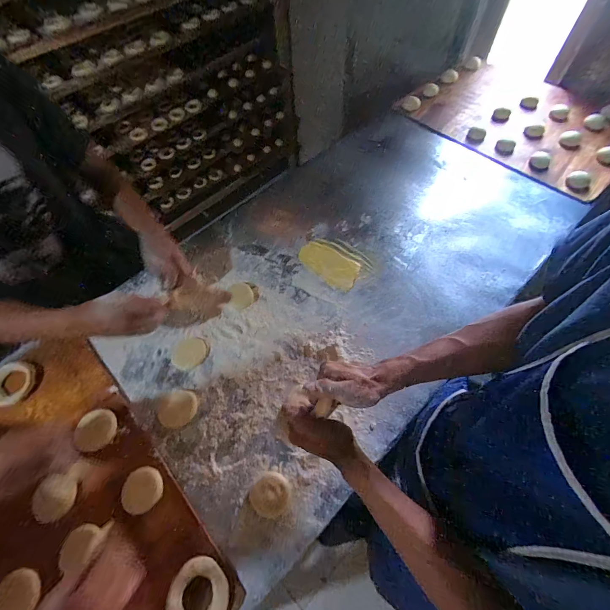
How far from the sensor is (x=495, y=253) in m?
0.689

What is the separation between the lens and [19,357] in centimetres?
60.9

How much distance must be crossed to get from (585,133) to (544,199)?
1.073 feet

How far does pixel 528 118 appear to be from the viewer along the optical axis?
36.34 inches

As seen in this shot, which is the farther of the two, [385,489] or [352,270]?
[352,270]

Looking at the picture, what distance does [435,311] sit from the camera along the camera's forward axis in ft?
2.025

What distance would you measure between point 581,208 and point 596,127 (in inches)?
13.89

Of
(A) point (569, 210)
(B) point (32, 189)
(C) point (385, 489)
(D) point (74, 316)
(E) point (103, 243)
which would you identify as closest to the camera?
(C) point (385, 489)

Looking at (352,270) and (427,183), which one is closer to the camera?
(352,270)

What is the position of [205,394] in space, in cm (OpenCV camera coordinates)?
(-18.3, 16.4, 56.8)

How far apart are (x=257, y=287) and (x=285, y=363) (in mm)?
181

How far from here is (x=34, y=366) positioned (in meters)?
0.608

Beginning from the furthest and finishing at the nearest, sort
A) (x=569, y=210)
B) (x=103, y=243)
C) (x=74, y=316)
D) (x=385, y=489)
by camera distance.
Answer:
(x=569, y=210), (x=103, y=243), (x=74, y=316), (x=385, y=489)

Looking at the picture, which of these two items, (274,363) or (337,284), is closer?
(274,363)

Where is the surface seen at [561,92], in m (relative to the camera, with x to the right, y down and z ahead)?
(0.840, -0.696, 1.015)

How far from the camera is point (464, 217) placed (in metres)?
0.742

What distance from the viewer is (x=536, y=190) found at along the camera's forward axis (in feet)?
2.590

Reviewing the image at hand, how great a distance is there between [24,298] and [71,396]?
0.215 m

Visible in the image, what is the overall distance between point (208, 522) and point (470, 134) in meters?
1.125

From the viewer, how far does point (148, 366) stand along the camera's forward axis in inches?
23.84

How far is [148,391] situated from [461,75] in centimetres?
135.0

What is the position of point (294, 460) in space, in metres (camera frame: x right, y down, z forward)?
(-0.018, 0.254, 0.508)

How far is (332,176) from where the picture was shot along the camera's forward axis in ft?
2.561
